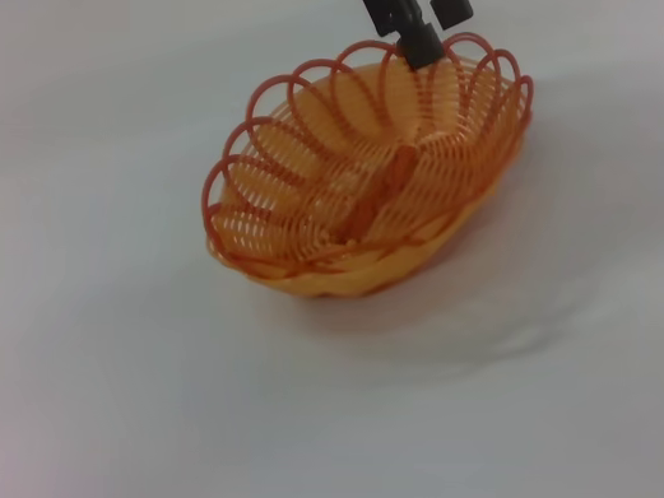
- 3D dist point (x=589, y=8) to point (x=236, y=325): 13.4 inches
- deeper object, point (x=576, y=31) vs point (x=236, y=325): point (x=576, y=31)
- point (x=589, y=8) distance to camera: 20.6 inches
- point (x=112, y=158) observed depth: 18.7 inches
- range to point (x=172, y=91): 20.9 inches
